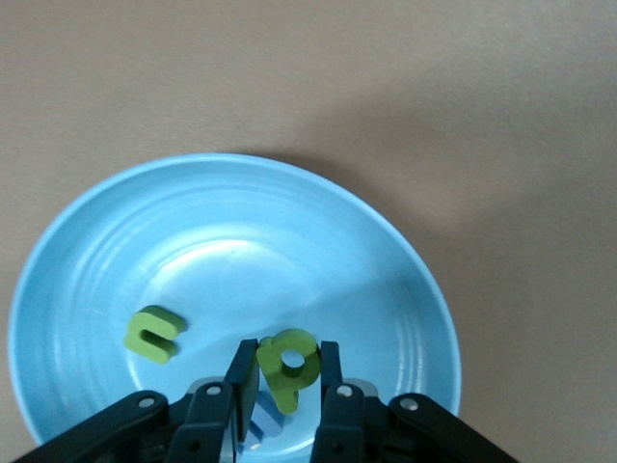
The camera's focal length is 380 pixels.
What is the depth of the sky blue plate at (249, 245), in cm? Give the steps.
Actual span ≈ 17.8 cm
Edge pixels: (12, 306), (431, 275)
Apparent span = √((431 - 12)² + (306 - 275)²) = 420 px
Distance from the camera = focal length × actual span / apparent span = 380 × 17.8 / 420 = 16.1 cm
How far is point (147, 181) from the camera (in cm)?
15.2
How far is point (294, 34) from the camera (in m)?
0.16
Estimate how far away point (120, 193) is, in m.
0.15
